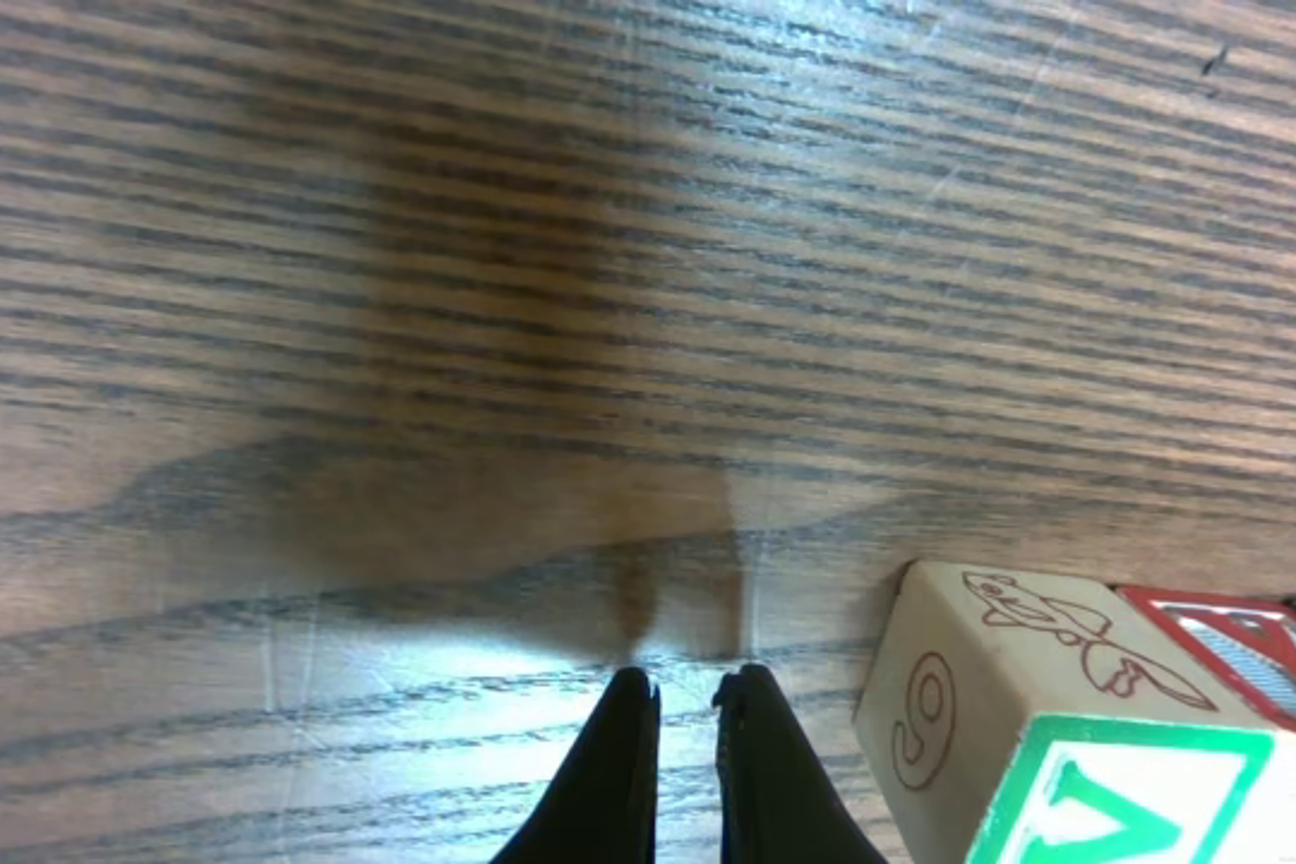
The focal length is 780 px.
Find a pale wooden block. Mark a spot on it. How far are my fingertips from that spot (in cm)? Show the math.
Where the fingertips would meet: at (670, 709), depth ≈ 9.5 cm
Pale wooden block: at (1066, 747), depth ≈ 7.6 cm
Forward = object depth - fingertip depth = 7.6 - 9.5 = -1.9 cm
Right of the fingertips ≈ 3.9 cm
Down from the fingertips ≈ -0.3 cm
Straight-line distance = √(forward² + right² + down²) = √((-1.9)² + 3.9² + (-0.3)²) = 4.3 cm
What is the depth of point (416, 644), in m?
0.097
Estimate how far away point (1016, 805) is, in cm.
7.8
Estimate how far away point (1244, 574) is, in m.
0.109
